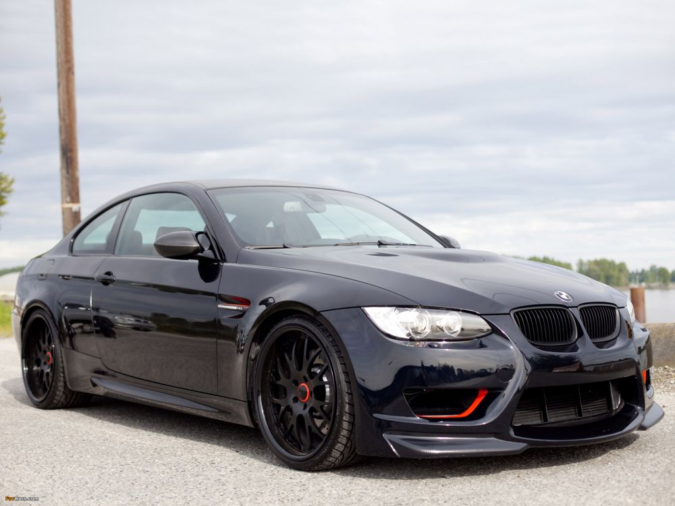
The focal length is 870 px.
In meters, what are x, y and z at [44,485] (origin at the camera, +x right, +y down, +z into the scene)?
(-1.42, 1.13, 4.24)

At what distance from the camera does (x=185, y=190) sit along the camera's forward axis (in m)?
5.69

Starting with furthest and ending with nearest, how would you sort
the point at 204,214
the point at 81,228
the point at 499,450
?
the point at 81,228 > the point at 204,214 > the point at 499,450

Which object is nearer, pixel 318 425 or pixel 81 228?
pixel 318 425

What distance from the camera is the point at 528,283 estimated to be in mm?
4387

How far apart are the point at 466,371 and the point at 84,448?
2433 mm

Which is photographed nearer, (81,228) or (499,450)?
(499,450)

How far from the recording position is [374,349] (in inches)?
157

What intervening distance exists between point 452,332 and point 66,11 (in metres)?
11.2

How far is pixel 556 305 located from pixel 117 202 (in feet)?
11.8

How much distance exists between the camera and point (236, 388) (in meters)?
4.72

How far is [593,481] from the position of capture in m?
4.02

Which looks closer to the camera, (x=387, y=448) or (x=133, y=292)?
(x=387, y=448)

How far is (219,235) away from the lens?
5.14 m

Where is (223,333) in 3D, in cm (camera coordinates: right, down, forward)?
(-62, 44, 478)

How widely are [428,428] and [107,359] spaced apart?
8.80 ft

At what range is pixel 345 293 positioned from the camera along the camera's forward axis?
4.20 meters

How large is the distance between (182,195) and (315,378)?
1.95m

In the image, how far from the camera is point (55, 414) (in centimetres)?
640

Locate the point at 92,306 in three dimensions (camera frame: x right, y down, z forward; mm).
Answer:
(-1681, 368, 5988)

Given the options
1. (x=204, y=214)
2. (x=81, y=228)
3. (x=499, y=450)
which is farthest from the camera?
(x=81, y=228)

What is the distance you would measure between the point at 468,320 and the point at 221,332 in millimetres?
1462

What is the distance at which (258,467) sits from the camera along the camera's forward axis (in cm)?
450
